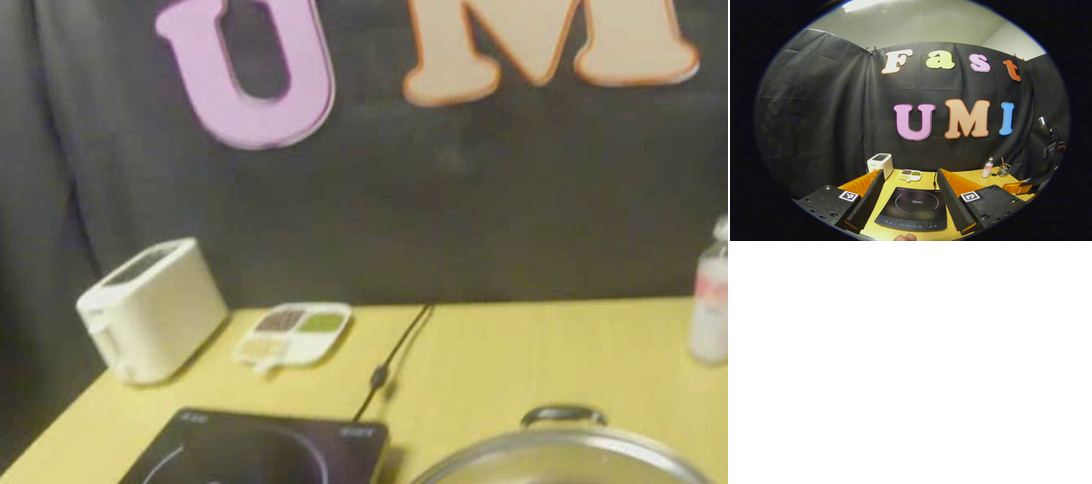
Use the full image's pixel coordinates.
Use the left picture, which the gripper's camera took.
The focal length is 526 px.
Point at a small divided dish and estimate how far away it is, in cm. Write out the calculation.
Position in the image: (297, 332)
Endpoints: (241, 342), (349, 328)
Span in pixels = √((349 - 241)² + (342 - 328)²) = 109 px
Actual span ≈ 15.9 cm
Distance from the camera = focal length · actual span / span in pixels = 526 · 15.9 / 109 = 76.7 cm
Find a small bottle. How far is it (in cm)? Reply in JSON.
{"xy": [720, 290], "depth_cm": 51.4}
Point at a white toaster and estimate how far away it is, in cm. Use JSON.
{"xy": [153, 309], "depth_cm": 64.1}
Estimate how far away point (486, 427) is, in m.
0.529
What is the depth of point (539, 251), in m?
0.703
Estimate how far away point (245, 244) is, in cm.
76.1
